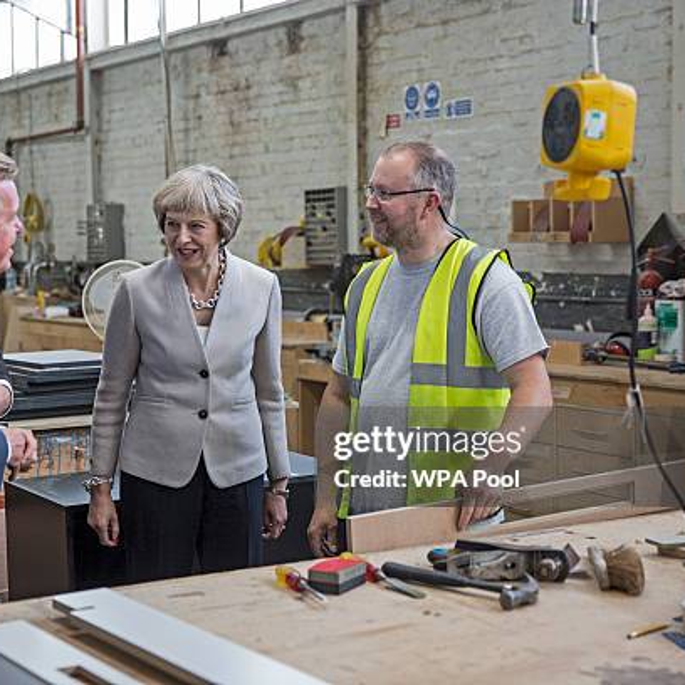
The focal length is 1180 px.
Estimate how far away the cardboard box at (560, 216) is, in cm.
517.2
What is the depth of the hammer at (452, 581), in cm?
161.6
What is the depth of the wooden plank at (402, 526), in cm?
189.6
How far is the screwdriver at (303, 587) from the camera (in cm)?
162.9
